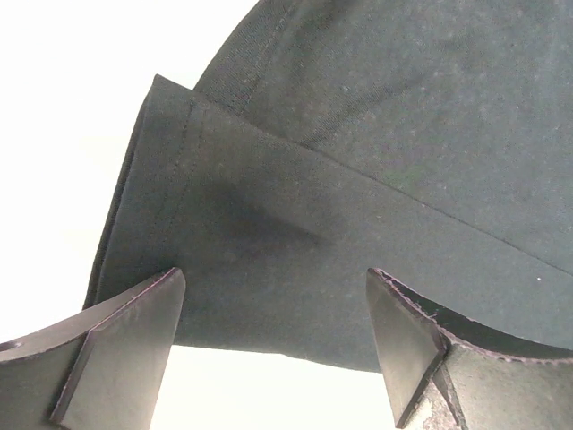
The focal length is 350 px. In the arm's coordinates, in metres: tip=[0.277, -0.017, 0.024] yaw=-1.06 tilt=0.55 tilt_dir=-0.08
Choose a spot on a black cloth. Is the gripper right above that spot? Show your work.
Black cloth: at (354, 136)
Going straight down, the gripper lands at: (263, 258)
Offset right in the image ≈ 0.045 m
Offset up in the image ≈ 0.052 m
Image right, in the arm's axes = (cos(yaw), sin(yaw)) = (cos(-1.06), sin(-1.06)) = (0.489, -0.872)
Image up, in the arm's axes = (-sin(yaw), cos(yaw)) = (0.872, 0.489)
Move = offset right · image right + offset up · image up = 0.045 · (0.489, -0.872) + 0.052 · (0.872, 0.489) = (0.067, -0.014) m
New position = tip + move = (0.277, -0.017) + (0.067, -0.014) = (0.344, -0.031) m
Length of the move = √(0.067² + (-0.014)²) = 0.068 m
Lined up (within 0.02 m)? 0.068 ≥ 0.02, so no
